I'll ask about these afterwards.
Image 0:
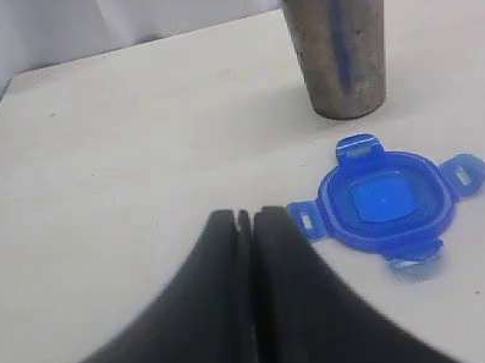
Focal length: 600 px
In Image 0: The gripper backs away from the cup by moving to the left.
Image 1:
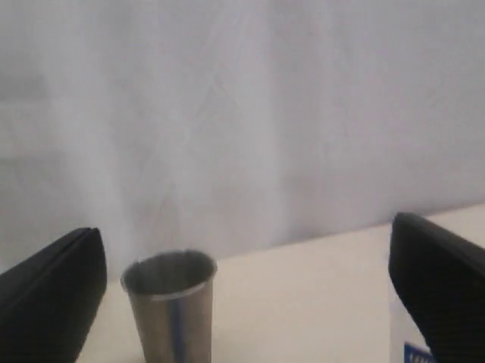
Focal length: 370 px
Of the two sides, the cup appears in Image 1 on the left.
